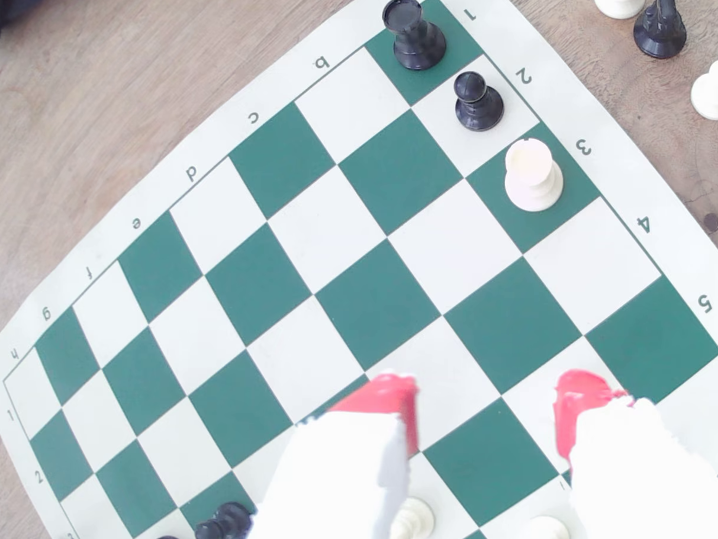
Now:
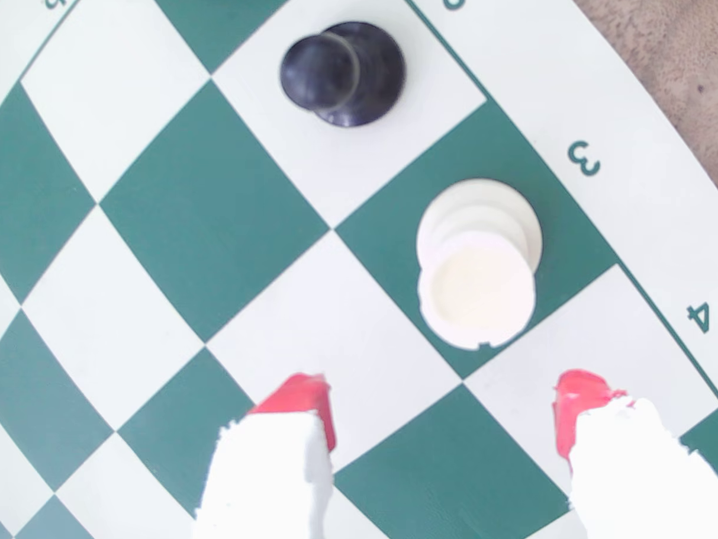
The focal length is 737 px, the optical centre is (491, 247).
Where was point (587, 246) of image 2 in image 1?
[585, 187]
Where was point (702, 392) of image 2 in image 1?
[649, 267]
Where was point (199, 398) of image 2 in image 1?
[377, 269]
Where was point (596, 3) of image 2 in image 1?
[590, 81]
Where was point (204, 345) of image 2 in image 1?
[386, 237]
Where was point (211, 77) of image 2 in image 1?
[411, 107]
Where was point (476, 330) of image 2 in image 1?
[528, 178]
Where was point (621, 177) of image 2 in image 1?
[601, 155]
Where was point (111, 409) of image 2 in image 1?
[315, 280]
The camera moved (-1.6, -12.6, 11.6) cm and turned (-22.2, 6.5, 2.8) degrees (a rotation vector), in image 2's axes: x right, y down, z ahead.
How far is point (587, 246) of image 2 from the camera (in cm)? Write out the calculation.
In image 1: (585, 187)
Lens distortion: small
Corrected for the turn = (585, 187) rotated by (22.2, -6.5, -2.8) degrees = (495, -128)
Disparity in y = -128 - 246 = -374 px
Pixels from centre = -128 - 247 = -375 px
Depth = (focal length × move down - pixels from centre × move ahead) / disparity = (737 × (-12.6) - (-375) × 11.6) / (-374) = (-9286.2 - (-4350)) / (-374) = -4936.2 / (-374) = 13.2 cm
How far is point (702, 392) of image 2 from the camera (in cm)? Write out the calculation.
In image 1: (649, 267)
Lens distortion: too large to triangulate
Depth ≈ 13.8 cm
